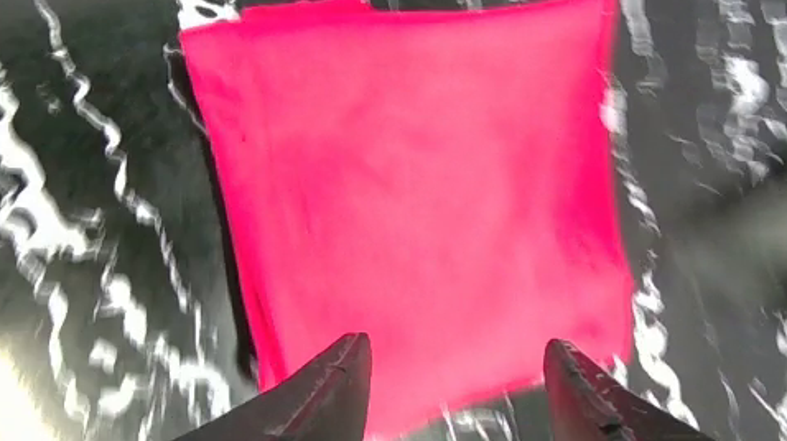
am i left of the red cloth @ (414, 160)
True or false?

False.

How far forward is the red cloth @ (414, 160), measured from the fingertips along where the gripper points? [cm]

16.6cm.

